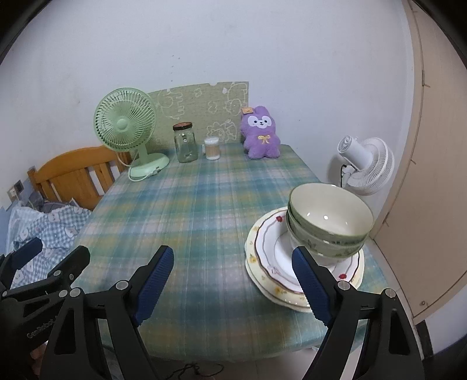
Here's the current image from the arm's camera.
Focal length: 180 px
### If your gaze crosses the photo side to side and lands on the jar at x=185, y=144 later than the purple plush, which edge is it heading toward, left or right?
left

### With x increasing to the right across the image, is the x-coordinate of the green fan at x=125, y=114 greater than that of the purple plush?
no

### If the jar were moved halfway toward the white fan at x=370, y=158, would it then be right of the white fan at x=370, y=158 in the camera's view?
no

